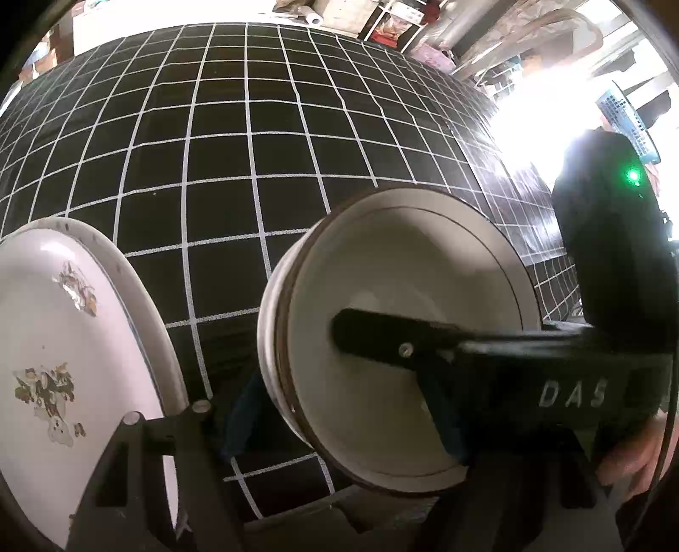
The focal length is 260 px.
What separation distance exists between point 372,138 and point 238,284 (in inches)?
6.63

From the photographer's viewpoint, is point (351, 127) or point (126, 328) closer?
point (126, 328)

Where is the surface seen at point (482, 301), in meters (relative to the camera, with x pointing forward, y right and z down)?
(0.137, 0.081, 0.010)

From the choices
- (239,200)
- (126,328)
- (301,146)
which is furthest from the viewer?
(301,146)

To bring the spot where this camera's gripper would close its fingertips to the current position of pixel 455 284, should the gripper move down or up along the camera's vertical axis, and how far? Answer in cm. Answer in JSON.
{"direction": "up", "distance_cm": 3.5}

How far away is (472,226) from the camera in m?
0.13

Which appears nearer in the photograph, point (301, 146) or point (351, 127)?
point (301, 146)

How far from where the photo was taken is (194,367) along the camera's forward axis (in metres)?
0.10

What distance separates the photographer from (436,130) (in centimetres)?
26.9

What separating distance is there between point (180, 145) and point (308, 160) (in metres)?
0.09

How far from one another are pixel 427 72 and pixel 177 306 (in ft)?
1.67

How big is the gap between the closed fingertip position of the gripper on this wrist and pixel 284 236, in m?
0.07

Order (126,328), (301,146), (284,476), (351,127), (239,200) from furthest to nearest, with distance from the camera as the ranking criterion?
(351,127) → (301,146) → (239,200) → (284,476) → (126,328)

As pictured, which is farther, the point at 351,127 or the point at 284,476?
the point at 351,127

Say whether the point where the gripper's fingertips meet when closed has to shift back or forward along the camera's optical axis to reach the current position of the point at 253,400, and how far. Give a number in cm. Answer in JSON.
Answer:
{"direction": "back", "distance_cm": 4.4}

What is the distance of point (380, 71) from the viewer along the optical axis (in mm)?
256

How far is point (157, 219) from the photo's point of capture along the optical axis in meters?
0.11

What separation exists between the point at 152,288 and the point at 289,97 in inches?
7.09

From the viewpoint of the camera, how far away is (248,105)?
15.4 cm

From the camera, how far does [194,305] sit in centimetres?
11.2

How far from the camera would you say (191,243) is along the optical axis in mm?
118

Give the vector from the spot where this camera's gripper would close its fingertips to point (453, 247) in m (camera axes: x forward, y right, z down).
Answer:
(0.002, 0.060, -0.055)

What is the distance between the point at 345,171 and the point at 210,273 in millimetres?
116

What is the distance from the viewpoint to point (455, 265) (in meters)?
0.14

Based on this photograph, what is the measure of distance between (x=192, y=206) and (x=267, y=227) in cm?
4.6

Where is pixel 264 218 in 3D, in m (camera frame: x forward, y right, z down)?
(0.139, -0.045, -0.037)

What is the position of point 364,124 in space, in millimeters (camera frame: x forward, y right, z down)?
(203, 18, -144)
